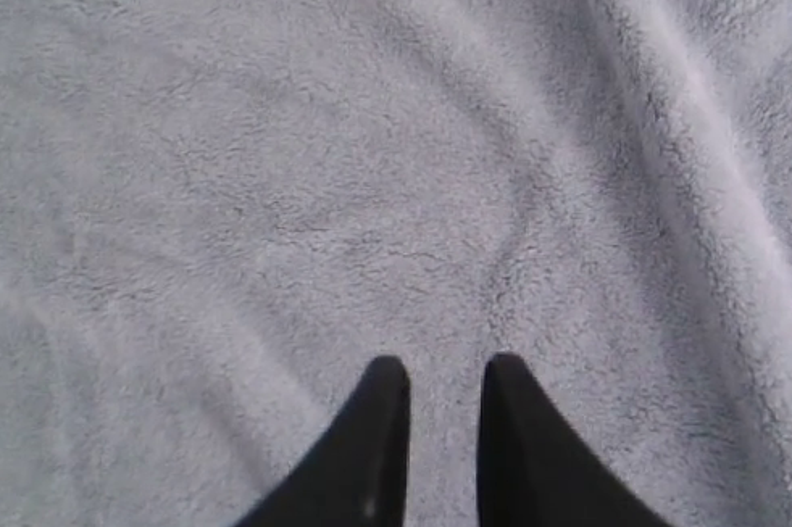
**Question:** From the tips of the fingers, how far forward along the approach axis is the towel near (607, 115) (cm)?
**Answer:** 13.3 cm

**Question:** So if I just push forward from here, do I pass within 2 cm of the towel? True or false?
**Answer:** false

